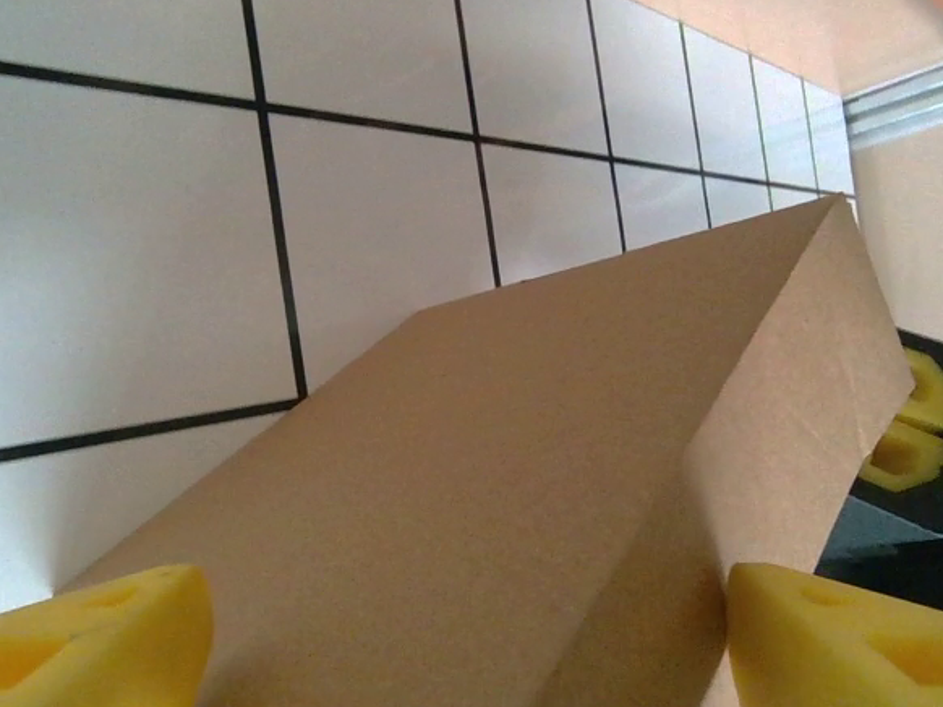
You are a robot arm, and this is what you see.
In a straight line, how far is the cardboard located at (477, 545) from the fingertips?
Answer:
~0.8 cm.
